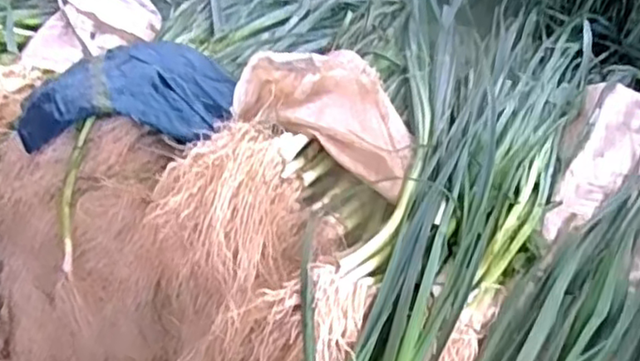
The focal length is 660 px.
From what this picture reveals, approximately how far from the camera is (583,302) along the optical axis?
646 millimetres

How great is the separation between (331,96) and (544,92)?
0.307 meters

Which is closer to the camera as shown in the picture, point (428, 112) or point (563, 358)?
point (563, 358)

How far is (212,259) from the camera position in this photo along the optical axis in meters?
0.594

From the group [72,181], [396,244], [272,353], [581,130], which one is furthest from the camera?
[581,130]

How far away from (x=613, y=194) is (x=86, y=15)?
83.5 centimetres

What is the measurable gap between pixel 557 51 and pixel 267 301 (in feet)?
2.054

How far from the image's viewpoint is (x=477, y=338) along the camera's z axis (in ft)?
2.014

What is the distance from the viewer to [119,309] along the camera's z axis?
710 millimetres

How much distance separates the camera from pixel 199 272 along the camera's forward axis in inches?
23.77

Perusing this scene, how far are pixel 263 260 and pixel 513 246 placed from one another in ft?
0.808

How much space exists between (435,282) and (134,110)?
0.377 meters

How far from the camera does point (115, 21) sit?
1071 millimetres

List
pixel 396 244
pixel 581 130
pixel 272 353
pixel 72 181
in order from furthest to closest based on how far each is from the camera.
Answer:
pixel 581 130, pixel 72 181, pixel 396 244, pixel 272 353

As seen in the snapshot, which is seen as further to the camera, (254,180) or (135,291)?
(135,291)

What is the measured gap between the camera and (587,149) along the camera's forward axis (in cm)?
79.4

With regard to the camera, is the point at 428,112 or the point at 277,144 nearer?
the point at 277,144

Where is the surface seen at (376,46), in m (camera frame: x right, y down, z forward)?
(0.074, -0.174, 0.857)

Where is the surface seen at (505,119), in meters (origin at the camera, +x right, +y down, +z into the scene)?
(0.224, -0.074, 0.795)

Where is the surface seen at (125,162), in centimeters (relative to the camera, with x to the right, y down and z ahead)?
(-21.5, -2.0, 72.9)

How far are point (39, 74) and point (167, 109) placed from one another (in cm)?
25.6

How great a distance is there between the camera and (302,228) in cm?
64.3

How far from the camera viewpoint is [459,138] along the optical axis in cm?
74.9
